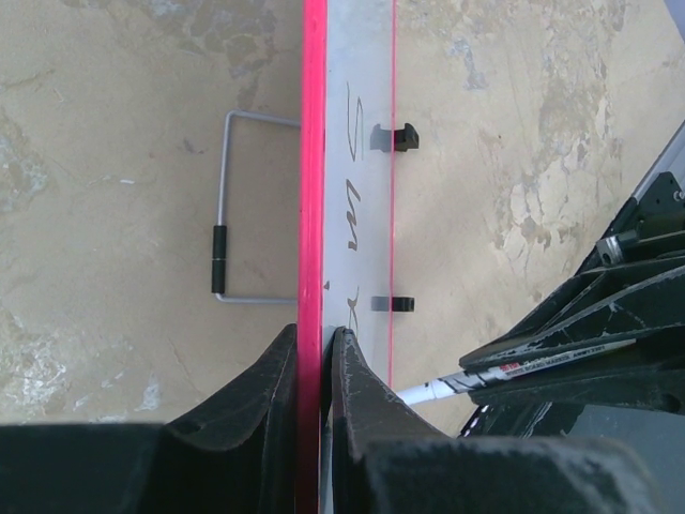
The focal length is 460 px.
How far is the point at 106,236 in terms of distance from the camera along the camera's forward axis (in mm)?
332

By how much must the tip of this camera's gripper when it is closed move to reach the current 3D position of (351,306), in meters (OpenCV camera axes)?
(0.011, -0.007, 0.021)

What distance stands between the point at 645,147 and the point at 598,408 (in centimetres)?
34.3

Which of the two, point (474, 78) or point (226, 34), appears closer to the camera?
point (226, 34)

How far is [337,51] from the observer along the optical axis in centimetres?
13.5

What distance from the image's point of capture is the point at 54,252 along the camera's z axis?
0.318 meters

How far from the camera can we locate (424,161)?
1.481 feet

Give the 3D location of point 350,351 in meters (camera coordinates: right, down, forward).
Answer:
(0.002, 0.024, 0.119)

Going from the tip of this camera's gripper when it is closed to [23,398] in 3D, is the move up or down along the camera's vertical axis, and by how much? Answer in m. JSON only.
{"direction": "down", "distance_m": 0.070}

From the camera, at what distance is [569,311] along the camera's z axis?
0.208 meters

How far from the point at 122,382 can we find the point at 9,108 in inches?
8.04

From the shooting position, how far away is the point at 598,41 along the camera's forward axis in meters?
0.566

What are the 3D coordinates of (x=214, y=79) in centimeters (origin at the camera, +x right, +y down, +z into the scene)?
(-10.2, -14.1, 36.7)

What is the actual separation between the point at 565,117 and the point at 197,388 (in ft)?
1.621

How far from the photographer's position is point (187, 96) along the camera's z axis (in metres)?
0.358

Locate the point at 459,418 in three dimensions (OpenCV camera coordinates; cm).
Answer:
(11.9, 16.3, 46.3)

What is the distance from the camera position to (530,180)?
20.11 inches

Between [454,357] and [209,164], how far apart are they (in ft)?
0.969

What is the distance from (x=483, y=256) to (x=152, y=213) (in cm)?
32.2

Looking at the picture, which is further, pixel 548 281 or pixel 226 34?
pixel 548 281

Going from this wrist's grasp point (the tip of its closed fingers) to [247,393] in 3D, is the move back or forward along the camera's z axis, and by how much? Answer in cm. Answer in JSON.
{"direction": "back", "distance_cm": 5.8}

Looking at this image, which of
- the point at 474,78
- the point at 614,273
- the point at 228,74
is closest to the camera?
the point at 614,273

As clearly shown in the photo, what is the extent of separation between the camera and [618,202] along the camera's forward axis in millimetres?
573

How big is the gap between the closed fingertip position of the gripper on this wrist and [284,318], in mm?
243

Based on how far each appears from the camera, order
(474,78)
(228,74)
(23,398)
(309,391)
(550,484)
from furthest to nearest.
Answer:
(474,78), (228,74), (23,398), (309,391), (550,484)

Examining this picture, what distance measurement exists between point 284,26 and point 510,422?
444 millimetres
